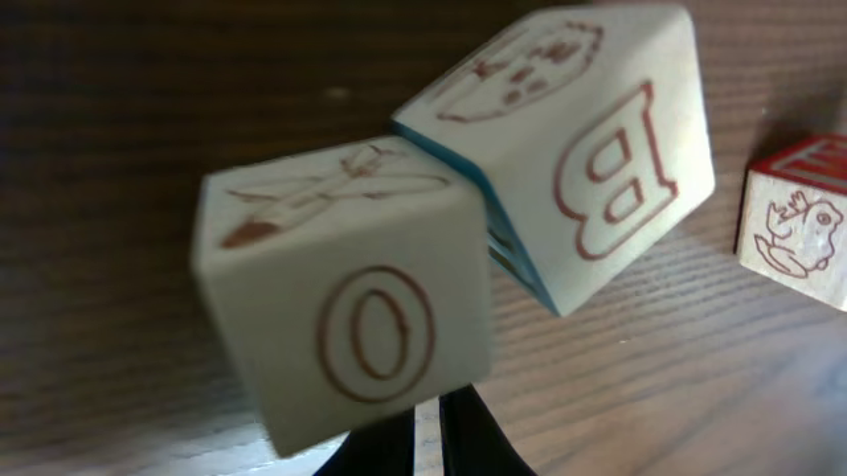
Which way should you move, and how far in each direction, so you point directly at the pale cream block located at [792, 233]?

Right 9.3 cm; up 2.6 cm.

